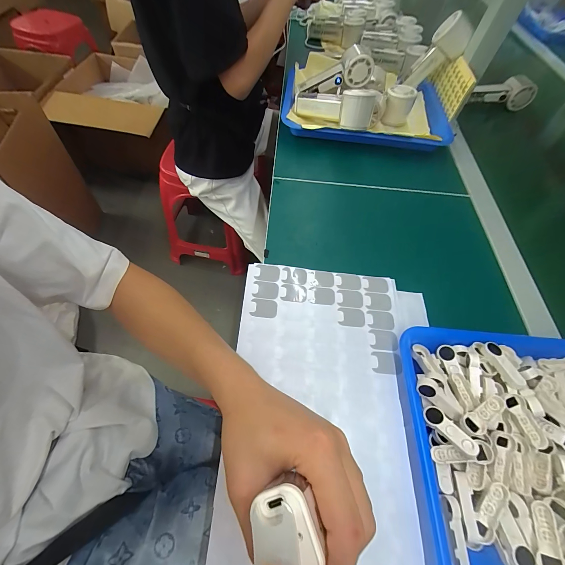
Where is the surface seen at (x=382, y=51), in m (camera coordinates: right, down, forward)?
(0.255, -0.591, 0.723)

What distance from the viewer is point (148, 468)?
378 mm

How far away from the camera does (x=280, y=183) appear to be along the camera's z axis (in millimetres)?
492

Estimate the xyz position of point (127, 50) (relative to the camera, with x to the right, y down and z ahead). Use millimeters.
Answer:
(-778, -1163, 1377)

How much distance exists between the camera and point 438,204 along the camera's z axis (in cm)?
50.1

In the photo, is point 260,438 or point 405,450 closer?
point 260,438

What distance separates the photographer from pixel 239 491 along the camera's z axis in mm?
163

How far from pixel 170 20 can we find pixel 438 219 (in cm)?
61.0

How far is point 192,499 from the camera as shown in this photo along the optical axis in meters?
0.337

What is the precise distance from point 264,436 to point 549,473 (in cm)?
27.9

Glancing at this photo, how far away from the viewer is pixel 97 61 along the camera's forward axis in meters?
1.491

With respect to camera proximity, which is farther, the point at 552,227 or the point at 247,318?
the point at 552,227

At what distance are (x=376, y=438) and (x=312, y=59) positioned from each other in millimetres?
792

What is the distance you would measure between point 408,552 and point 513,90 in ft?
2.924

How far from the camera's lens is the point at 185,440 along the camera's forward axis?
393 mm

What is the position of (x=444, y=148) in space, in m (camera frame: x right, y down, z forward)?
(0.294, -0.243, 0.519)

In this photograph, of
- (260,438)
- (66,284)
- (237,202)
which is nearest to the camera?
(260,438)

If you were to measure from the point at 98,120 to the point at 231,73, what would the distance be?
3.604 ft

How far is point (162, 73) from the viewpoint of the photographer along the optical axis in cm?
62.8

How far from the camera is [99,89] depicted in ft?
4.562

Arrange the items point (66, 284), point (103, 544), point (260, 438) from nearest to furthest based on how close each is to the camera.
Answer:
point (260, 438), point (66, 284), point (103, 544)

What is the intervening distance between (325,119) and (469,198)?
30.3cm

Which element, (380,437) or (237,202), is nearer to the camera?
(380,437)
